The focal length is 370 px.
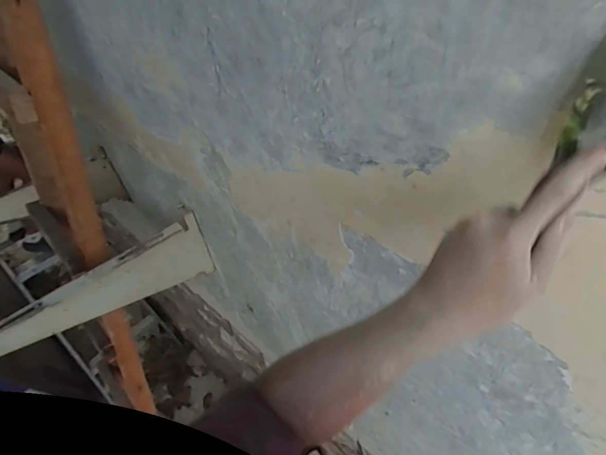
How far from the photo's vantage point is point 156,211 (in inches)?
62.11

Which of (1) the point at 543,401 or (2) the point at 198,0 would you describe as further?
(2) the point at 198,0

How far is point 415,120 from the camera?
350mm

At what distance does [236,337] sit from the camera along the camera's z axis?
1449 millimetres

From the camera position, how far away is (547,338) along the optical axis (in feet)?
1.231

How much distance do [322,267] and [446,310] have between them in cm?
41.4

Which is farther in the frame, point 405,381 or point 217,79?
point 405,381

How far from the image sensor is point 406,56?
32.6cm

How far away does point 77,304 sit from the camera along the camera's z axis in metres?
0.929

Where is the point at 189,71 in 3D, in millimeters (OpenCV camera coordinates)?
(-186, -257, 621)

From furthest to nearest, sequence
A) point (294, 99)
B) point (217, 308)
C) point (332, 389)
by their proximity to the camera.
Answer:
point (217, 308) > point (294, 99) > point (332, 389)

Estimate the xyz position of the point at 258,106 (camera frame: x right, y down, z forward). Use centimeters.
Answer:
(-6.2, -17.0, 52.6)

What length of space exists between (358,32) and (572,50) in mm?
185

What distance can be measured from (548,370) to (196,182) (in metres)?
0.782

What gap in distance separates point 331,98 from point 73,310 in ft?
2.801

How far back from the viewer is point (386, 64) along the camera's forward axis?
0.344m

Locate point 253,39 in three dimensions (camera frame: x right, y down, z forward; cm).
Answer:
(-6.2, -23.7, 46.9)

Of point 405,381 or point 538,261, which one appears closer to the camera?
point 538,261

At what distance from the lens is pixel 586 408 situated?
390mm

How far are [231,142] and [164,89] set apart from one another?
0.608ft

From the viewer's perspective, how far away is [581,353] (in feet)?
1.159

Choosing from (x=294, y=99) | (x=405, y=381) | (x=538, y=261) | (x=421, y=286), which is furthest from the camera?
(x=405, y=381)

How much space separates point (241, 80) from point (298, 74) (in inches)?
4.88
